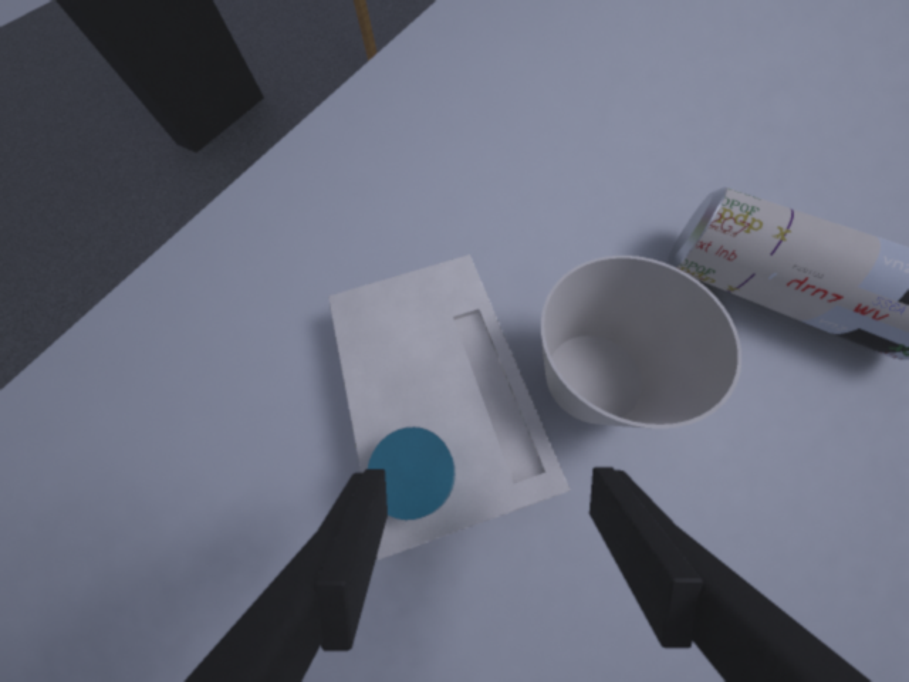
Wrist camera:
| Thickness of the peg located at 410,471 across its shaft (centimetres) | 3.9 |
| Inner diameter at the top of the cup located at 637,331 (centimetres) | 8.2 |
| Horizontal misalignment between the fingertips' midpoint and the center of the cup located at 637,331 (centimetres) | 9.6 |
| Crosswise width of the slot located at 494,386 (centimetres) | 1.6 |
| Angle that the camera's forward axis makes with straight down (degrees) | 25 |
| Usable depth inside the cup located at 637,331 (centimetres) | 6.1 |
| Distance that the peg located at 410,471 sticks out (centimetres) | 1.5 |
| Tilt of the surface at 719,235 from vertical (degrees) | 44 |
